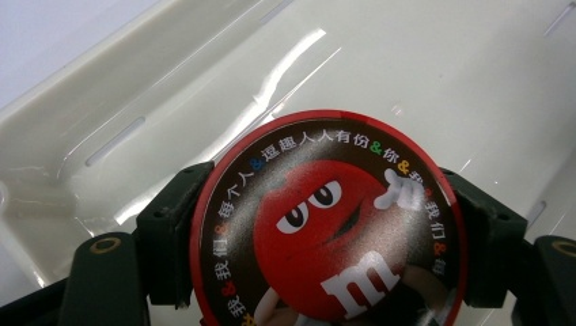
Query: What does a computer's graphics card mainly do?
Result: It produces the images that are shown on the screen.
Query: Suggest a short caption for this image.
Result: Gripper holding a round candy container
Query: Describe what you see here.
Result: A dark two-sided gripper is around a round, red-rimmed item with a cartoon character and Chinese writing on it, above a glossy white tray-like surface.
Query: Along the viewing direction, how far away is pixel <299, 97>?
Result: 160 millimetres
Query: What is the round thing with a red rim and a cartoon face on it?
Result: It looks like the lid of a round M&M's candy container.
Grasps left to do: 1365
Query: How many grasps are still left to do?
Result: There are 1365 grasps left to do.
